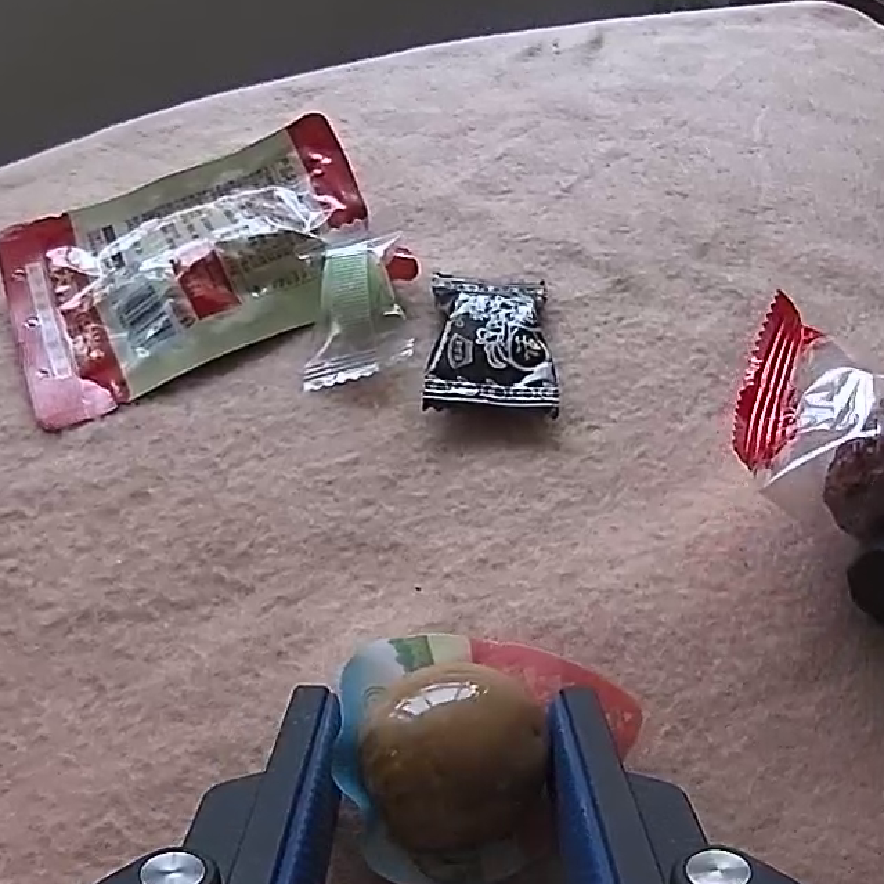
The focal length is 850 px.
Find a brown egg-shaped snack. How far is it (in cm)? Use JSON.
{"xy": [457, 761], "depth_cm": 10.4}
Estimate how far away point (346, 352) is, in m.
0.19
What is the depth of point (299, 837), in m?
0.08
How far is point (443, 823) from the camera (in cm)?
10.5
